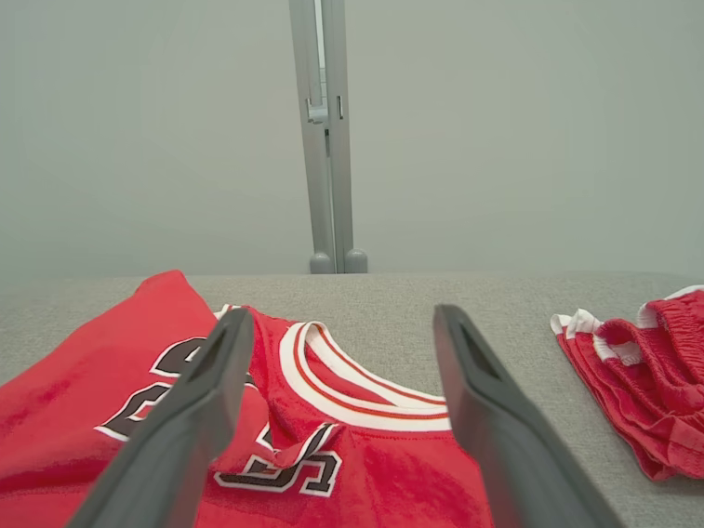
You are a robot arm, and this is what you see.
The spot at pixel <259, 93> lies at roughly 64 centimeters from the camera.
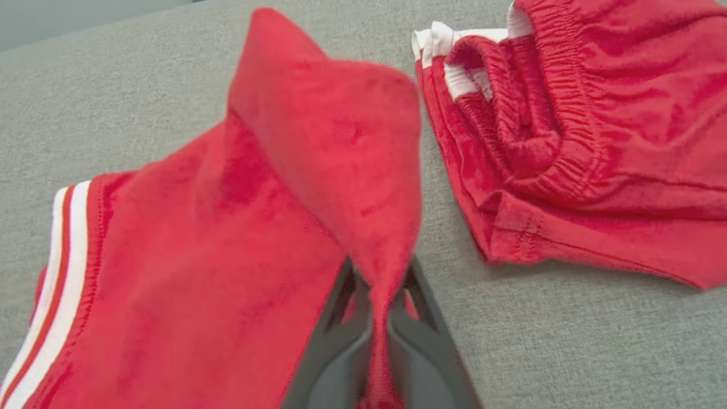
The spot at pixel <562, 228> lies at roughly 18 centimeters from the camera.
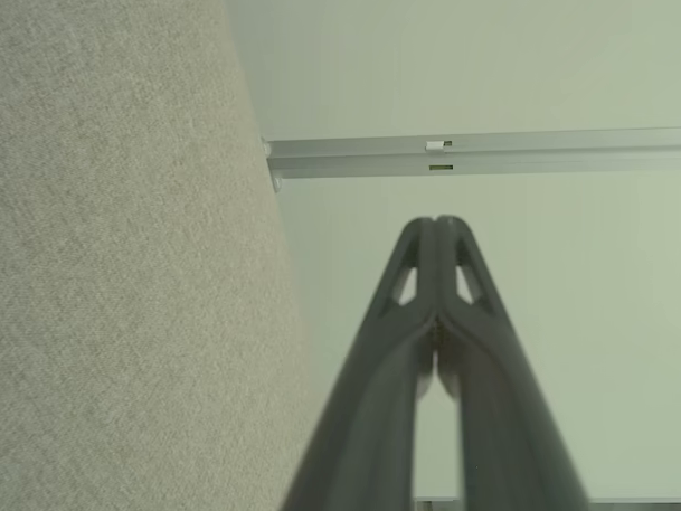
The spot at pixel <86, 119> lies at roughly 22 centimeters from the camera.
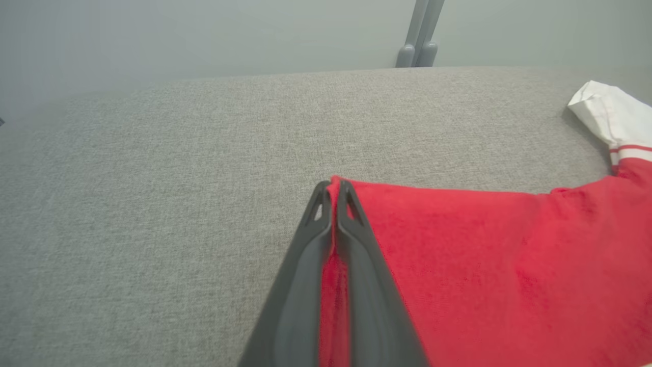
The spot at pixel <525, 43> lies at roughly 64 centimeters from the camera.
